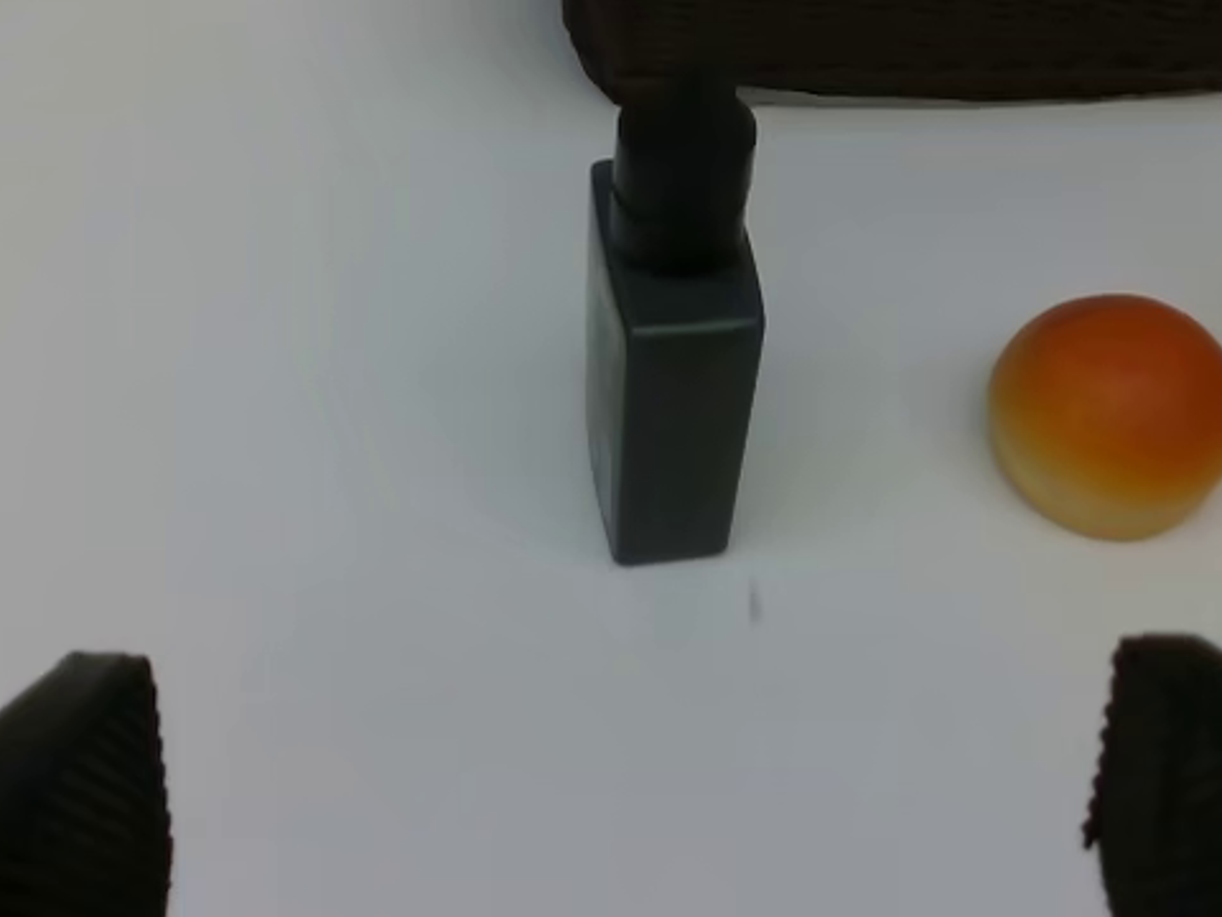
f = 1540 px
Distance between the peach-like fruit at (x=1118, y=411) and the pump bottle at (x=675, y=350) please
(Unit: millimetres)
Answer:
About 139 millimeters.
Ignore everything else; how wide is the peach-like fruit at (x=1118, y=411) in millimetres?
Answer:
Probably around 65 millimeters.
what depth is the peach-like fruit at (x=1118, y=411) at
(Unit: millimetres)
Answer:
410 millimeters.
